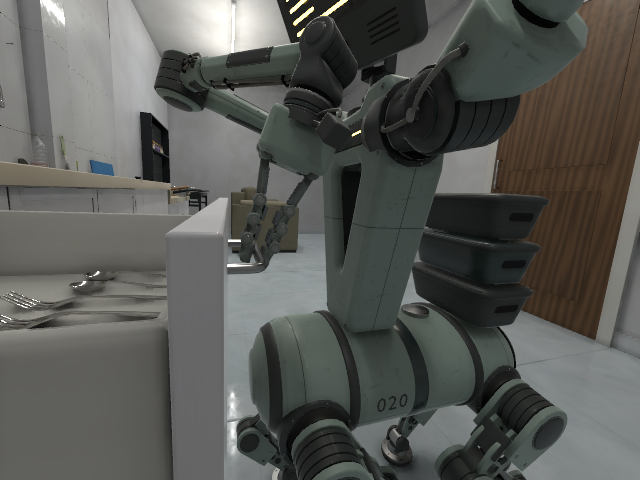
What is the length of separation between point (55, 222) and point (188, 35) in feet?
13.68

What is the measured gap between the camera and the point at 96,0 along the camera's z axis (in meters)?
2.16

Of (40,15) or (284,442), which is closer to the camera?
(284,442)

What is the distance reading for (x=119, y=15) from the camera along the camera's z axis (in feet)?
8.51

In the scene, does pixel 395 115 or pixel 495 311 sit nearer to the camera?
pixel 395 115

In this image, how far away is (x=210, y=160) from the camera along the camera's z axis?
491.9 centimetres

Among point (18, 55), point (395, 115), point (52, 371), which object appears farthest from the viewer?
point (18, 55)

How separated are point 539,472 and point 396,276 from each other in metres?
0.89

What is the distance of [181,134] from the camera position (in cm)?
471.7

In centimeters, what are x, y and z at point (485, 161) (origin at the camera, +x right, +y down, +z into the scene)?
(144.4, -68.5, 242.0)

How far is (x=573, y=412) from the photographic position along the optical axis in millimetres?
1082

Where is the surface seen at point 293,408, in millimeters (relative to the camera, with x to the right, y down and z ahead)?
(-41, 260, 428)

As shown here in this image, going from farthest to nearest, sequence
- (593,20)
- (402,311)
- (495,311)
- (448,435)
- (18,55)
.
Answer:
(593,20) → (18,55) → (448,435) → (402,311) → (495,311)

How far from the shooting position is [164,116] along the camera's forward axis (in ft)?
14.42

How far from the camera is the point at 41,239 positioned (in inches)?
17.90

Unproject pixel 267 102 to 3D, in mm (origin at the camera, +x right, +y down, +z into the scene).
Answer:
(-956, -2503, 5050)

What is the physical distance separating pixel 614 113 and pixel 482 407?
2.01 m

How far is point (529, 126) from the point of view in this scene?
2.04 m

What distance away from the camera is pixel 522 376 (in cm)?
129.4

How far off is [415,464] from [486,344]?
541 millimetres

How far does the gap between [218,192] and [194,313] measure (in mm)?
5350

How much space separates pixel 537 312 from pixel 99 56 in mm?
3855

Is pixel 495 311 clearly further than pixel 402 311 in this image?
No
